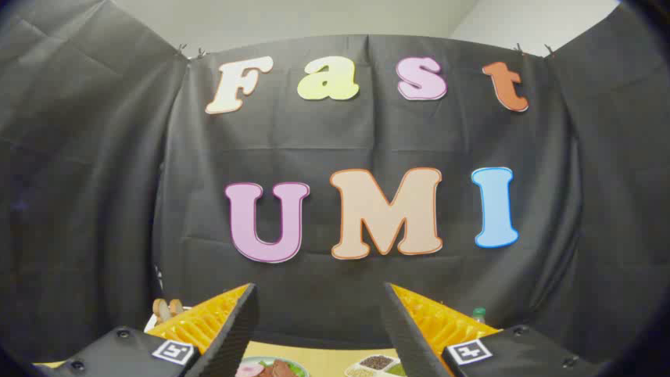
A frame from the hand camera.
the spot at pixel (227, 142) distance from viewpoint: 934 mm
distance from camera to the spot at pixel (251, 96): 980 mm
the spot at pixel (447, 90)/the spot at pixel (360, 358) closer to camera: the spot at pixel (360, 358)
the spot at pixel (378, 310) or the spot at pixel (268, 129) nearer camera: the spot at pixel (378, 310)
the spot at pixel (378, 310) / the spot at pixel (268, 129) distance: 836 mm
